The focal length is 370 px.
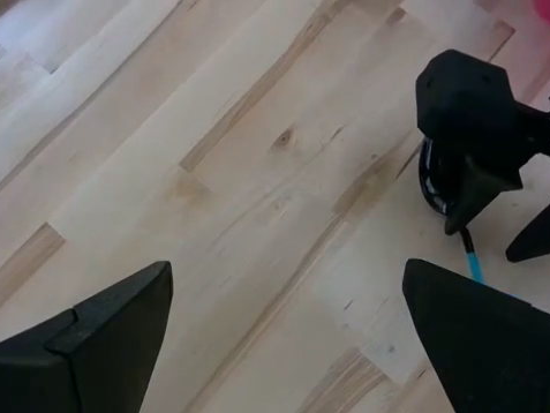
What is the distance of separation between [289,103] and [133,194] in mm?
139

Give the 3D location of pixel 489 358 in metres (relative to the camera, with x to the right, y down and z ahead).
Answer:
(0.042, 0.030, 0.075)

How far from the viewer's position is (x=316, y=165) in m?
0.283

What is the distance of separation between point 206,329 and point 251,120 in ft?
0.516

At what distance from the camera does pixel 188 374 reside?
0.245 meters

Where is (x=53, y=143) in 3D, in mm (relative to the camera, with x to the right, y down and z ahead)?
(-171, -49, 278)

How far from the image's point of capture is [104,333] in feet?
0.220

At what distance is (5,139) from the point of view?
0.910 feet

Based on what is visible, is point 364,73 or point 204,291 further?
point 364,73

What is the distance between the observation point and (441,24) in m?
0.316

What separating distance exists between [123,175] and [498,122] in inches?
9.45

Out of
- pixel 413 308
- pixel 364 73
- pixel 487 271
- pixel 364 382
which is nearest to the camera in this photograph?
pixel 413 308

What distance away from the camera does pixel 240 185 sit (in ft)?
0.907

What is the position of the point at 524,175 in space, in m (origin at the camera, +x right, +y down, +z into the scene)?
(0.186, -0.023, 0.288)

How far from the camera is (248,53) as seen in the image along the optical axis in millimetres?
303

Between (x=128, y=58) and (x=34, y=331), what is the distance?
11.19 inches

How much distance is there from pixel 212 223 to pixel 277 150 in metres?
0.073

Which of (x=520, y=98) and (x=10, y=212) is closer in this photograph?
(x=10, y=212)

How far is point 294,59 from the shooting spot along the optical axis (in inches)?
11.92

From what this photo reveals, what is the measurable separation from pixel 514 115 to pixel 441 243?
107 mm

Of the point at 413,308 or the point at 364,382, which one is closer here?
the point at 413,308

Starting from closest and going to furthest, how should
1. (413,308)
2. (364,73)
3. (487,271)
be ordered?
1. (413,308)
2. (487,271)
3. (364,73)

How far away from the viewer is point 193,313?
10.00 inches
